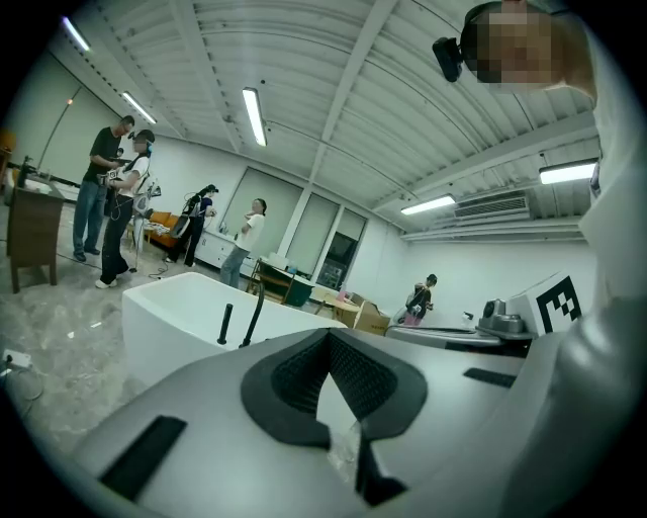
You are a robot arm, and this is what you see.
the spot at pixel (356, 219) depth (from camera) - 13.0 feet.
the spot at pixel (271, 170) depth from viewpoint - 10.9 feet.
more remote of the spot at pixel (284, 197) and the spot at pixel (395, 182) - The spot at pixel (284, 197).
